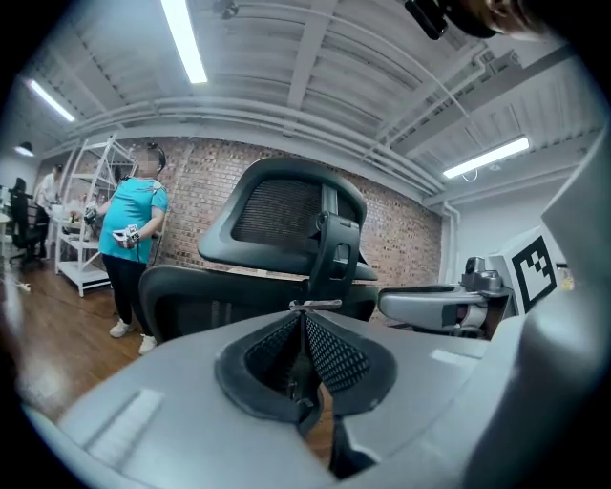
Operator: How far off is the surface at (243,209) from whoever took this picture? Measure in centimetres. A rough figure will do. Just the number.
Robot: 20
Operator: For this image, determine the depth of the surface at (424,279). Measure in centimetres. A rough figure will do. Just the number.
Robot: 222
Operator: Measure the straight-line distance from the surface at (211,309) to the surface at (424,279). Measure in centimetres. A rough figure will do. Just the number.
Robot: 320
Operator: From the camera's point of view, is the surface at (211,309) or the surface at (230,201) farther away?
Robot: surface at (230,201)
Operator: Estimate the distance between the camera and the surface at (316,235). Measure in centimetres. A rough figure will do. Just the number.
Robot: 20
